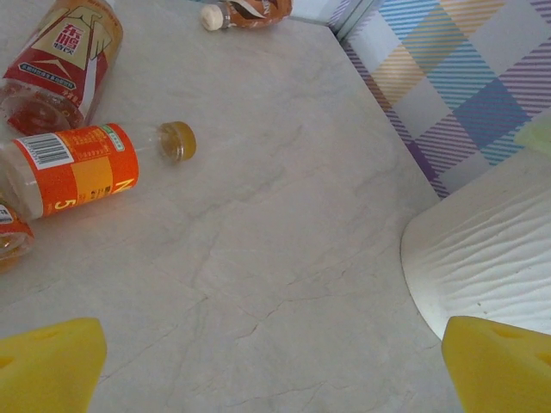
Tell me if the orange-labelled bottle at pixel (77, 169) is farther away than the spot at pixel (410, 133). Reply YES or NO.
NO

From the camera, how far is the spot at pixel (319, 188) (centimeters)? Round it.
45

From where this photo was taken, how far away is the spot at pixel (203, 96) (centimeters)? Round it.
42

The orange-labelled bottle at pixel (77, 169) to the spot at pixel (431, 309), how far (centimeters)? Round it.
41

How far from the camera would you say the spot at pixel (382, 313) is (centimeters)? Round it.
40

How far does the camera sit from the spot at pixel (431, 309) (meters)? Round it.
0.42

